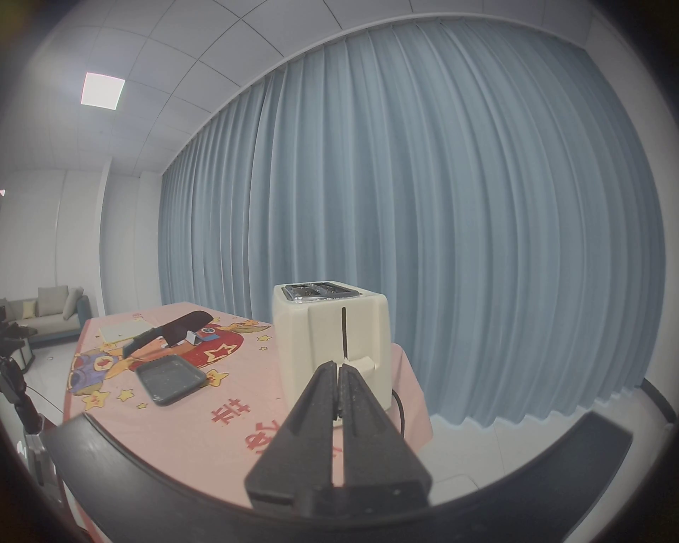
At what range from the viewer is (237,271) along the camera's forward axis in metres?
1.386

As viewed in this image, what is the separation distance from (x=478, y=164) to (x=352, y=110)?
78.3cm

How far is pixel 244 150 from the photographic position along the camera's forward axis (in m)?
1.321

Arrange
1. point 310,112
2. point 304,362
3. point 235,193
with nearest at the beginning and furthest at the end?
point 304,362 < point 310,112 < point 235,193

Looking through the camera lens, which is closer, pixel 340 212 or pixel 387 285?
pixel 387 285

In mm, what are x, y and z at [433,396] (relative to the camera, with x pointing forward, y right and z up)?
(846, 534, -709)

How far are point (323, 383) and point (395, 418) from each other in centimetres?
24.4

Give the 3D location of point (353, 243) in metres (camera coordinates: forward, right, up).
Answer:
(0.941, 0.078, 0.144)

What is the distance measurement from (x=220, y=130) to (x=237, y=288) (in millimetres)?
1810

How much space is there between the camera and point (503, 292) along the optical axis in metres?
0.669

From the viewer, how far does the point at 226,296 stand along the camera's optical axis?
1.520 meters

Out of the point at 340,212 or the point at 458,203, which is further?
the point at 340,212

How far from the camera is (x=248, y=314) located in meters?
1.345

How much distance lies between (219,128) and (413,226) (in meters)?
2.365

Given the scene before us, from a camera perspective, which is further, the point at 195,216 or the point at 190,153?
the point at 190,153

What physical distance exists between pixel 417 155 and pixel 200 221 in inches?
83.11

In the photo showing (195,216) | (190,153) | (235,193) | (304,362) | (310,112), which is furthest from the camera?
(190,153)

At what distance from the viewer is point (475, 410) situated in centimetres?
73.4

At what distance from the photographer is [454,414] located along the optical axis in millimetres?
775

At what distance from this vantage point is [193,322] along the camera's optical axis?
1.398 ft

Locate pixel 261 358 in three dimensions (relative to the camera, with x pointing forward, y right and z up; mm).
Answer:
(353, -165, -188)

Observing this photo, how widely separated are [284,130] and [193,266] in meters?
1.774

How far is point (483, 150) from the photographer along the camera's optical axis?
0.642 metres
